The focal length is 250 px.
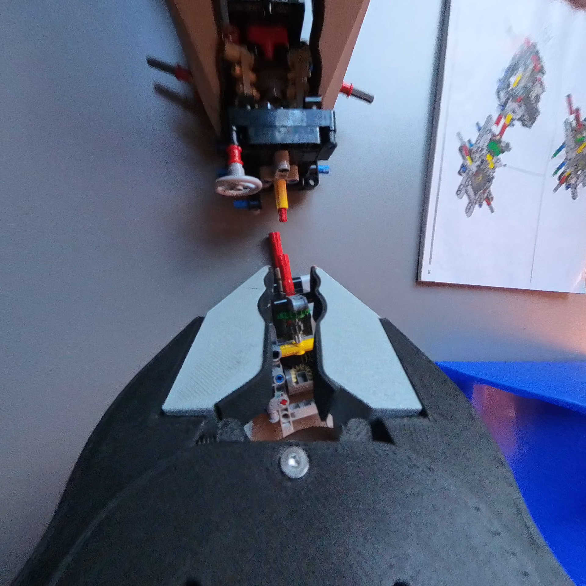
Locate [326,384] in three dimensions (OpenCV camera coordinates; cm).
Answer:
(1.0, 2.6, 7.0)

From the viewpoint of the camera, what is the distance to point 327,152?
132 mm

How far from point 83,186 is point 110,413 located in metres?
0.141

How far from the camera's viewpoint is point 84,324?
0.146 meters

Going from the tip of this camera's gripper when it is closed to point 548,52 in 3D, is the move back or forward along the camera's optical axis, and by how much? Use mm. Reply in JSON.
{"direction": "forward", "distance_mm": 62}

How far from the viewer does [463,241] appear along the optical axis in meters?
0.210

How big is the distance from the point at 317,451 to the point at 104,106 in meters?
0.200

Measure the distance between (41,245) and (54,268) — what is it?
0.045 feet

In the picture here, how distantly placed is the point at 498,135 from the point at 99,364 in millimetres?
348

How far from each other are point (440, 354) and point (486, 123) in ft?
0.650

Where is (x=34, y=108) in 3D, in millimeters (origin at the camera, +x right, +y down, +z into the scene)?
(-139, -99, 132)

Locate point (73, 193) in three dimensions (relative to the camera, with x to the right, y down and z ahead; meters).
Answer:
(-0.125, -0.056, 0.140)

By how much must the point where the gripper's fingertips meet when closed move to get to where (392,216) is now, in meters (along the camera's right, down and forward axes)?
(0.079, -0.046, 0.041)

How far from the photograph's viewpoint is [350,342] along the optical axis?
84mm

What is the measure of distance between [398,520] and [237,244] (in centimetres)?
15.3

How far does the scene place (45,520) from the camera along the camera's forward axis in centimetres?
14.9

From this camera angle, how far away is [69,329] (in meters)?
0.145

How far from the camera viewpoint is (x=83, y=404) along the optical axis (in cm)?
15.0

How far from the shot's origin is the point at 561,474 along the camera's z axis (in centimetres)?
27.5

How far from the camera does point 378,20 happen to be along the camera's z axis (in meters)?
0.178

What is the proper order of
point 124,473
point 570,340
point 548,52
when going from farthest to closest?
point 570,340 → point 548,52 → point 124,473

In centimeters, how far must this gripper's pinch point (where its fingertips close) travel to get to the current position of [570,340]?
32.1

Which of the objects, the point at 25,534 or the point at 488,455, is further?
the point at 25,534

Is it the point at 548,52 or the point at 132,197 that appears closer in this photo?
the point at 132,197

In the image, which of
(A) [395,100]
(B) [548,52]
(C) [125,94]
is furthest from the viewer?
(B) [548,52]

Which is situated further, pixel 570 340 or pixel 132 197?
pixel 570 340

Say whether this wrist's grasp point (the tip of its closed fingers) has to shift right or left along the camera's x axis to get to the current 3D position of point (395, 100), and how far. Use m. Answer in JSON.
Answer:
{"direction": "right", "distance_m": 0.078}
